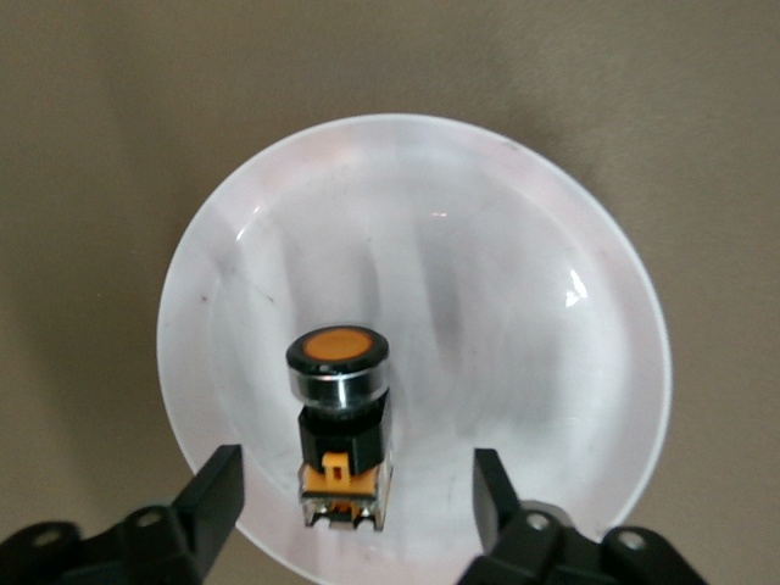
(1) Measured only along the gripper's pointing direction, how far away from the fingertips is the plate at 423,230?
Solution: ~0.4 inches
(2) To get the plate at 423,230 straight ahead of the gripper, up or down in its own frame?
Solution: up
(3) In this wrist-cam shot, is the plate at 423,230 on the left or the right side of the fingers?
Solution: right
